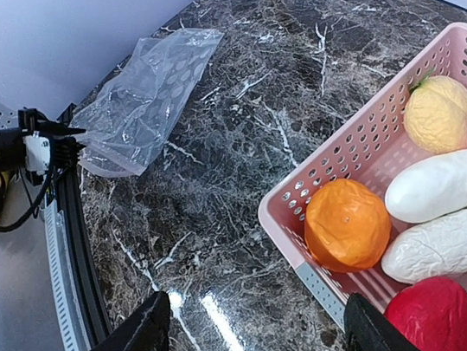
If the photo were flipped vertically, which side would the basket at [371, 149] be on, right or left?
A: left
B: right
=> B
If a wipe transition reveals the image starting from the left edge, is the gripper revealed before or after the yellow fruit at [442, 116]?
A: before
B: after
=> A
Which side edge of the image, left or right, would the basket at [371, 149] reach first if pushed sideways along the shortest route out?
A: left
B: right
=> B
